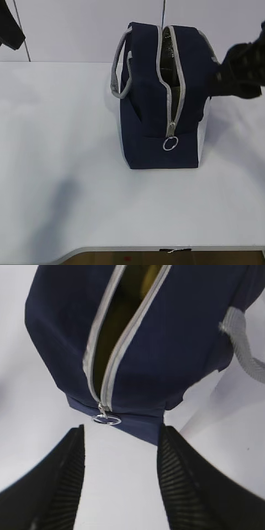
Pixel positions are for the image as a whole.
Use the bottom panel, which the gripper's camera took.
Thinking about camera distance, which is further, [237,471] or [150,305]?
[237,471]

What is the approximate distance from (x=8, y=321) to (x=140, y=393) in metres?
0.334

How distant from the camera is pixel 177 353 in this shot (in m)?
0.178

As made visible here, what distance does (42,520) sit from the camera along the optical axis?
2.40 inches

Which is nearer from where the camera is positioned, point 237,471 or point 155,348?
point 155,348

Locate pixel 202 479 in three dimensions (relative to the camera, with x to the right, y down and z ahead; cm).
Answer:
(2.0, 2.3, 7.9)

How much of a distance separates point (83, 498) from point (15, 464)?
0.334 feet

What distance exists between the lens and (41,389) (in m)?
0.387

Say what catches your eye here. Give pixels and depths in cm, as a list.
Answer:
- bag [177,336]: 17.5 cm

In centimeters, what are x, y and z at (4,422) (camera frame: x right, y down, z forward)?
(-17.9, 3.4, 37.6)

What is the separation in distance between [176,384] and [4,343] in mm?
333

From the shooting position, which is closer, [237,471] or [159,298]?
[159,298]

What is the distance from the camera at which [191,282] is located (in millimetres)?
168

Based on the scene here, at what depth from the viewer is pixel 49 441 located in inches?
14.26

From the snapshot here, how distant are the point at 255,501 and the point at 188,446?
3.2cm

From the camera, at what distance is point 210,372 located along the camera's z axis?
0.635ft

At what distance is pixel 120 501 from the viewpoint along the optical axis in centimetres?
33.2

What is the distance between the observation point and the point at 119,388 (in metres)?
0.191
